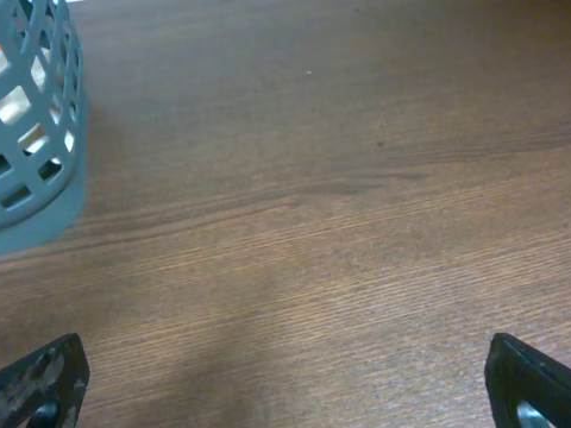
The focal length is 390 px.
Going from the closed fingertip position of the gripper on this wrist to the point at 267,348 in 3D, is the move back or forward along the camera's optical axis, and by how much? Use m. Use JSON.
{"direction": "forward", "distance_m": 0.116}

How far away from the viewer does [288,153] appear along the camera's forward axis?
1.004 feet

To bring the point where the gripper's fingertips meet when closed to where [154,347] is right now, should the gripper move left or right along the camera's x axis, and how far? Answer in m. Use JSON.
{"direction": "left", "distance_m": 0.073}

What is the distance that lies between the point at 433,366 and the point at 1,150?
10.00 inches

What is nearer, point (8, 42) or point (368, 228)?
point (8, 42)

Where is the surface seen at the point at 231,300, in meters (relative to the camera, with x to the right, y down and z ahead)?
(-0.032, 0.051, 0.229)

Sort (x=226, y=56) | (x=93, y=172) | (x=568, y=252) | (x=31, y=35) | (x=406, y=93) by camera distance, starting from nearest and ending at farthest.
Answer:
(x=31, y=35), (x=568, y=252), (x=93, y=172), (x=406, y=93), (x=226, y=56)

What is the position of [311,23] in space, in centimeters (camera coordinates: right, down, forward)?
(3.0, -22.0, 44.1)

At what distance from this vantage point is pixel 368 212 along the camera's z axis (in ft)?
0.875

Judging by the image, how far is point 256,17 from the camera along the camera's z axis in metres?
0.456

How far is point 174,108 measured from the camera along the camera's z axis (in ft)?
1.144

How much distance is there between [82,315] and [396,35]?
0.401 metres

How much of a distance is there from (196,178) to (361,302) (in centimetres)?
15.2

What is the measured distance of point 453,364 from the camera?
201 mm

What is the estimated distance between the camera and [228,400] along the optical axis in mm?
195

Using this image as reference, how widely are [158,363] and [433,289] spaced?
0.162 meters

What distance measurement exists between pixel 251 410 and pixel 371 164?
19.0 centimetres

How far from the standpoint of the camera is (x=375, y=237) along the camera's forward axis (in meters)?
0.254

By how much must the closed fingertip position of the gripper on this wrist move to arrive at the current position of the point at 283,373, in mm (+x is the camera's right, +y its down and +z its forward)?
(-2, 49, 107)

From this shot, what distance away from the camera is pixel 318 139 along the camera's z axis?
0.315 meters

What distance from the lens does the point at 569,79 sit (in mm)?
357

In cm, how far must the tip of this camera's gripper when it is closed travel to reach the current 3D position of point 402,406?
12.7

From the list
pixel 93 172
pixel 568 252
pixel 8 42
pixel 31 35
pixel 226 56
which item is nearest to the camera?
pixel 8 42

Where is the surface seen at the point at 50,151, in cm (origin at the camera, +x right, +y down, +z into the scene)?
(-14.1, -3.8, 23.1)

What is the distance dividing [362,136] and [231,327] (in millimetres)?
186

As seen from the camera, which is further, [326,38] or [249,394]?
[326,38]

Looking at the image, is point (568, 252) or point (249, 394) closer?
point (249, 394)
